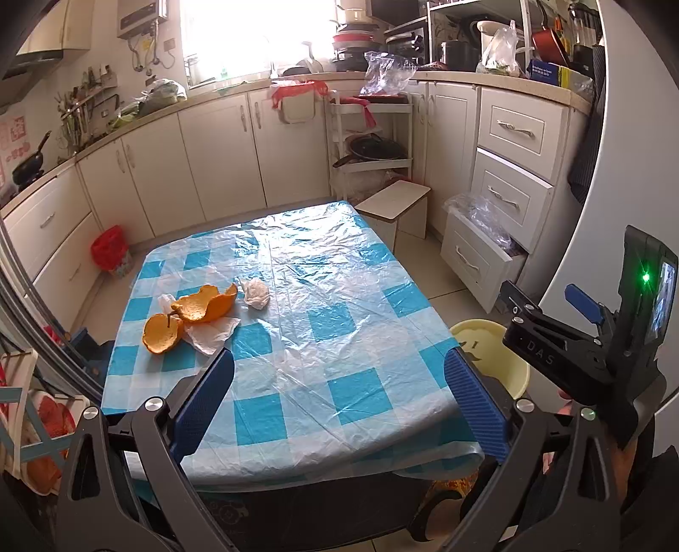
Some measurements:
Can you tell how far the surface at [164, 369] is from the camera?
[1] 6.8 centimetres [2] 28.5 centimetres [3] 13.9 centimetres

2

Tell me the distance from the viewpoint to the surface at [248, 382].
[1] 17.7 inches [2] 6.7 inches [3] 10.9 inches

3

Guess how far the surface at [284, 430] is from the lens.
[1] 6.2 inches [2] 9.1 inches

2

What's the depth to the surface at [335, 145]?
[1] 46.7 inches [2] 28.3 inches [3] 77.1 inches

1

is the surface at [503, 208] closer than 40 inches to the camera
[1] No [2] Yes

2

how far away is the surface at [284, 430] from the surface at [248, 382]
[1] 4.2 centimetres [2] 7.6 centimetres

2

